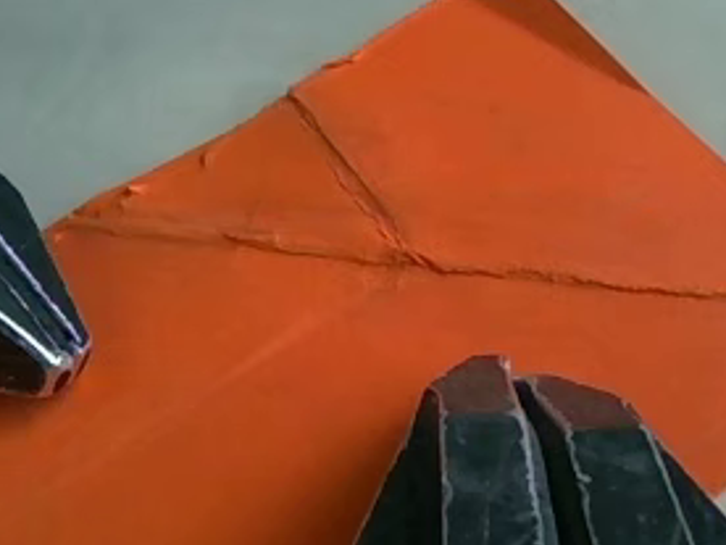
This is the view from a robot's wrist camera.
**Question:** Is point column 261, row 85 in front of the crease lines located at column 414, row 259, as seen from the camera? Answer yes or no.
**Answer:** No

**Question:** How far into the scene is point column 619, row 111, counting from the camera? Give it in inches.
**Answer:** 5.3 inches

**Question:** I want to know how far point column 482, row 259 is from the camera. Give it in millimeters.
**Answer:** 119 millimeters

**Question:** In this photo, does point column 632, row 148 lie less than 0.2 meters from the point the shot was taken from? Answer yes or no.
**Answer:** Yes

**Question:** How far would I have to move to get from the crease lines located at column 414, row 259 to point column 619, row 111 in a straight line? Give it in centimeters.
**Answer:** 3.7 centimeters

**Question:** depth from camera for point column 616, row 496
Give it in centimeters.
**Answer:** 7.0 centimeters

